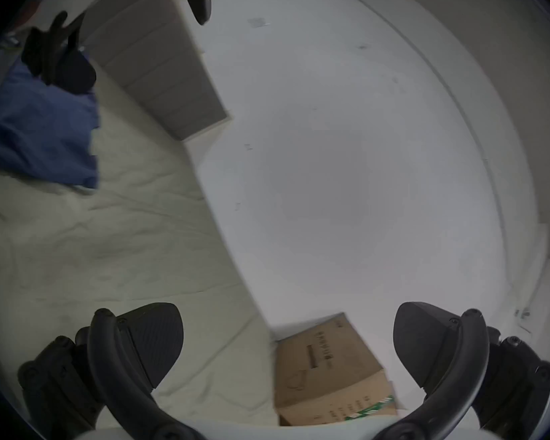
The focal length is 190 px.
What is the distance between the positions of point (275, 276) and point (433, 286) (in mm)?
1287

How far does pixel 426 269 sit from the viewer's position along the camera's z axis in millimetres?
1128

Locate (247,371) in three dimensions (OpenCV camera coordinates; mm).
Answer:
(-116, 582, 579)

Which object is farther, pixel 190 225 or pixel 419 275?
pixel 419 275

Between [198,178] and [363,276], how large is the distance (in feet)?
4.060

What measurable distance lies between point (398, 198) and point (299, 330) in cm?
114.9

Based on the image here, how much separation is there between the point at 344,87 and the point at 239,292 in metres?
1.622

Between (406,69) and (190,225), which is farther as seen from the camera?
(406,69)

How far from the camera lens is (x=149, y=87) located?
1.938ft

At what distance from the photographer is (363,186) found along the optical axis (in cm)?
116.1

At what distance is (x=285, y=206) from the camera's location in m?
1.167

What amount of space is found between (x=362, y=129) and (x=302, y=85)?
1.859 feet

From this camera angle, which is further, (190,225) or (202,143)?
(202,143)

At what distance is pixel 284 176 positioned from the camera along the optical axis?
46.14 inches

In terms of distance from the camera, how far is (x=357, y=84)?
1.187m

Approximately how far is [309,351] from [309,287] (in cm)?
40.5

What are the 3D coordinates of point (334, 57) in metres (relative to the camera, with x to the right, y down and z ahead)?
(0.492, -1.417, 1.198)

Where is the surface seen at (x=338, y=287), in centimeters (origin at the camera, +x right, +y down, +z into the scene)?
(41.2, 44.3, 114.6)

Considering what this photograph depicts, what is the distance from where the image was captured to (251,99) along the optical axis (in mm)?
1191

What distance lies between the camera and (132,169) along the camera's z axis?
461 millimetres

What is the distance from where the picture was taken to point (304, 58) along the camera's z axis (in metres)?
1.199
